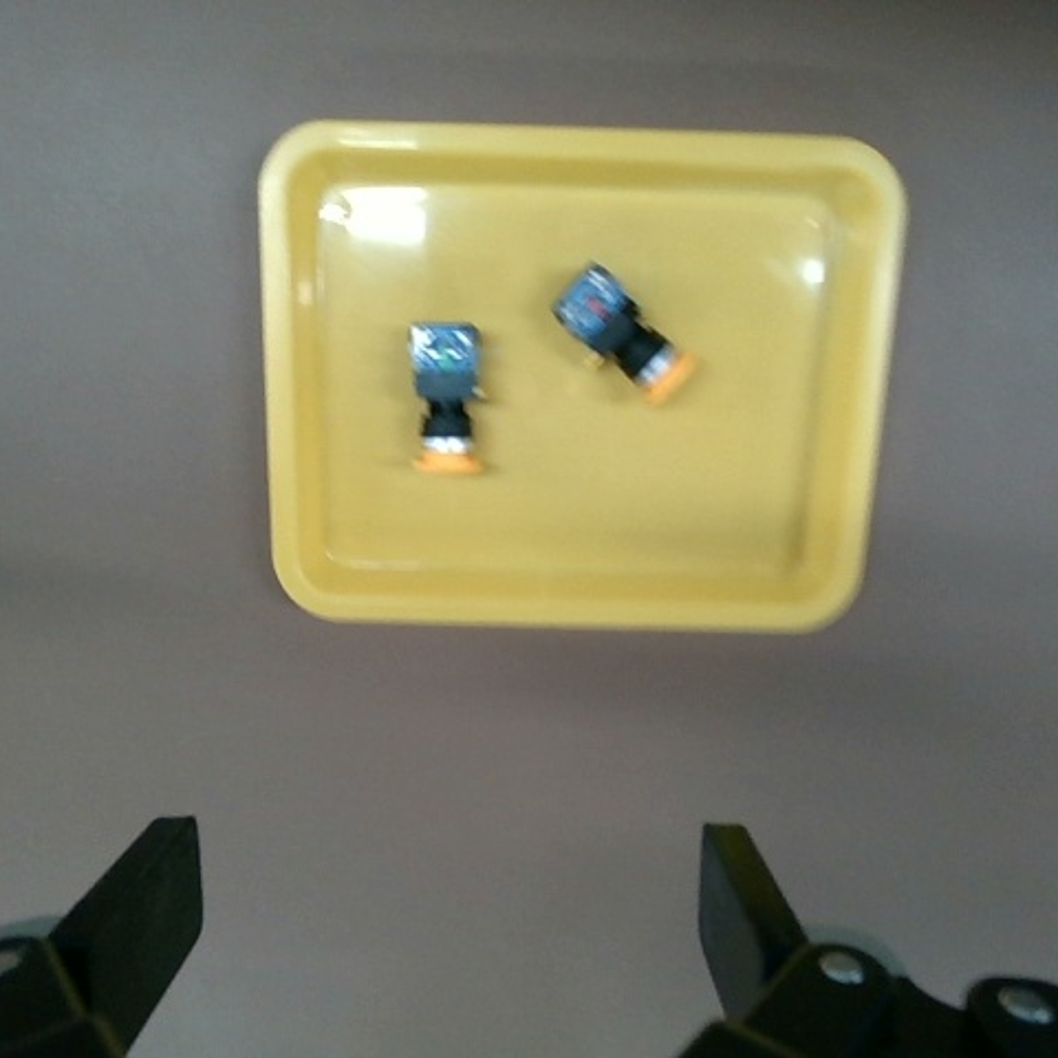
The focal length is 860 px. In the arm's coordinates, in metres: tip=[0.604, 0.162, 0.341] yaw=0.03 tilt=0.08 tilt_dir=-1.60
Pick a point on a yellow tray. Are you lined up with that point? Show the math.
Yellow tray: at (713, 508)
Where the gripper would land: (493, 518)
Offset right in the picture ~ 0.128 m
Offset up in the picture ~ 0.005 m
Picture right, in the arm's axes = (cos(yaw), sin(yaw)) = (cos(0.03), sin(0.03)) = (1.000, 0.030)
Picture up, in the arm's axes = (-sin(yaw), cos(yaw)) = (-0.030, 1.000)
Move = offset right * picture right + offset up * picture up = 0.128 * (1.000, 0.030) + 0.005 * (-0.030, 1.000) = (0.128, 0.009) m
Target = tip + move = (0.604, 0.162) + (0.128, 0.009) = (0.732, 0.171) m
Length of the move = sqrt(0.128**2 + 0.009**2) = 0.128 m
Lined up (within 0.02 m)? 0.128 >= 0.02, so no
